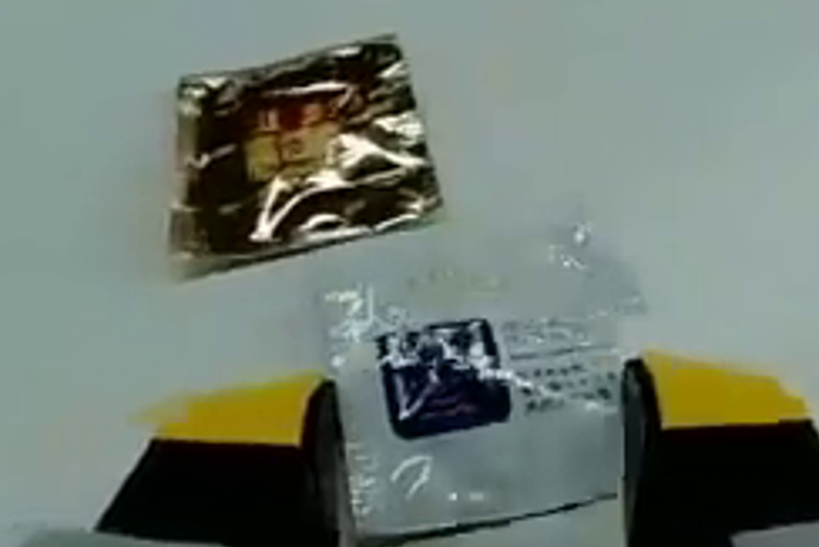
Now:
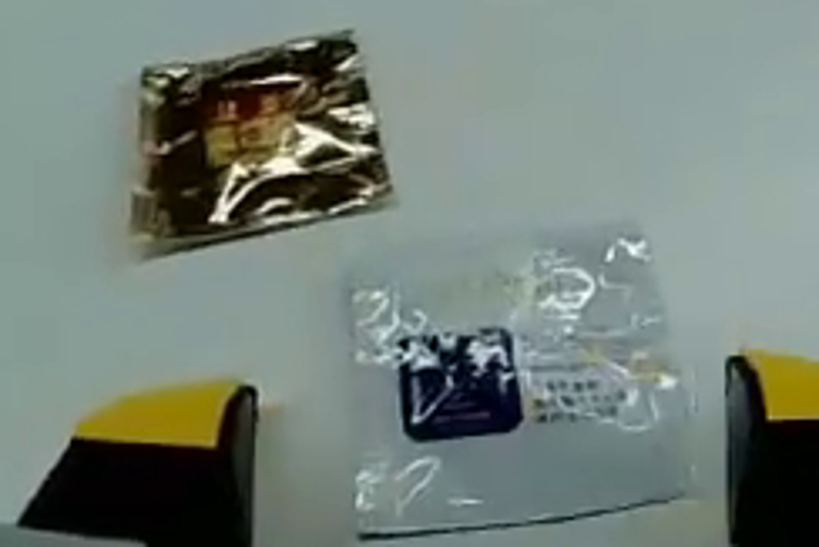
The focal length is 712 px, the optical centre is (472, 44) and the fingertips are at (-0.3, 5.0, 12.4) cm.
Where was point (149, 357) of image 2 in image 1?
[193, 366]
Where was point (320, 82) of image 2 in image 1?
[365, 89]
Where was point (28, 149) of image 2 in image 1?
[62, 164]
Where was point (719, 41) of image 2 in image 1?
[768, 36]
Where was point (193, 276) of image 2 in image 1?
[235, 295]
